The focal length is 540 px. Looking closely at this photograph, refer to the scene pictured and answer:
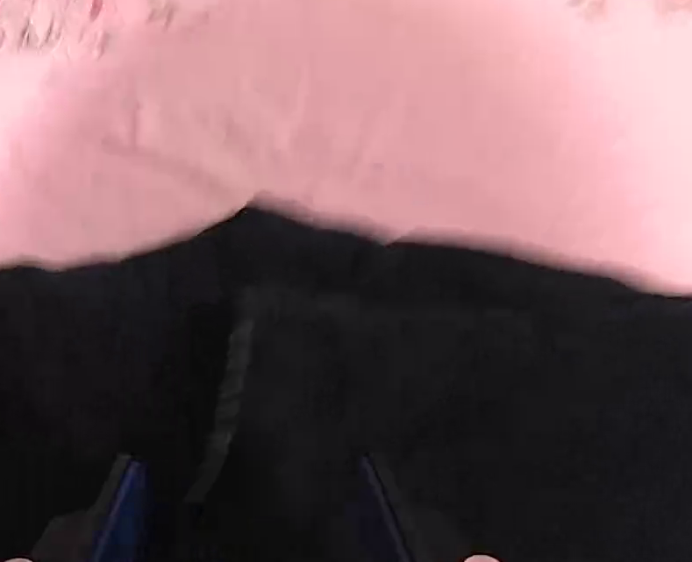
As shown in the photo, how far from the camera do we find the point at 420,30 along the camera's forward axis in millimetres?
306

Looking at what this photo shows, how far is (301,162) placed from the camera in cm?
26.9

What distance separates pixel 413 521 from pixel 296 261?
5.10 inches

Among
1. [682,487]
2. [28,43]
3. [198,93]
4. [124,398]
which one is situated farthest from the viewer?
[28,43]

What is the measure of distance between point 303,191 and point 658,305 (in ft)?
0.555

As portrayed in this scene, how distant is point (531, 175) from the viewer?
24.9 cm

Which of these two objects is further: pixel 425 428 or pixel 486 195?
pixel 486 195

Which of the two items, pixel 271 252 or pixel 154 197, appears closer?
pixel 271 252

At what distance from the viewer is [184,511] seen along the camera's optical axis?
17.3cm

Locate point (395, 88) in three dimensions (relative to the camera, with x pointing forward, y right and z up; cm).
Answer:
(28.5, 3.0, 10.6)

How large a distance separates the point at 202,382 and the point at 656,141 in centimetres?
25.8

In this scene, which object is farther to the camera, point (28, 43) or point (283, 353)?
point (28, 43)

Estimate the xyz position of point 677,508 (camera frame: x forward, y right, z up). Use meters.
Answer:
(0.156, 0.124, -0.076)

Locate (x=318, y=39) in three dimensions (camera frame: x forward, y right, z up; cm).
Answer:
(31.3, -1.2, 15.1)

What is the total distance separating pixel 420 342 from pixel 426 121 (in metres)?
0.136

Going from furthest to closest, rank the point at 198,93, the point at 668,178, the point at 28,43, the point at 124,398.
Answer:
the point at 28,43
the point at 198,93
the point at 668,178
the point at 124,398

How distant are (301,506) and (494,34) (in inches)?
11.06

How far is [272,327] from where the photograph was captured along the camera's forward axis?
0.195 meters

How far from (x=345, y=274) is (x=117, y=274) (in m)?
0.102

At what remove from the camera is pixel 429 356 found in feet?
0.602

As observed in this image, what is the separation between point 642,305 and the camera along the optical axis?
0.189 metres

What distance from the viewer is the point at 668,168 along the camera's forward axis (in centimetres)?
24.3

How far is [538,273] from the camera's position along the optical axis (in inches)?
7.68
